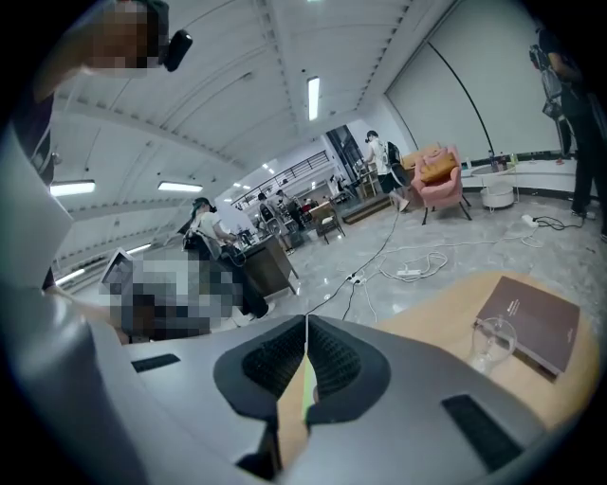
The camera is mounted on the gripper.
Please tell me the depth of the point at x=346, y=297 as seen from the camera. 126 cm
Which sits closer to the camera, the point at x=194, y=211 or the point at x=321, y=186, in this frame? the point at x=194, y=211
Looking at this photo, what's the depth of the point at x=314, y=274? 207 cm
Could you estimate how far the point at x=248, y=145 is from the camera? 296 cm
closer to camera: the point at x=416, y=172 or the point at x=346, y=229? the point at x=416, y=172
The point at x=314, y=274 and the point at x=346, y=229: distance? 179 cm
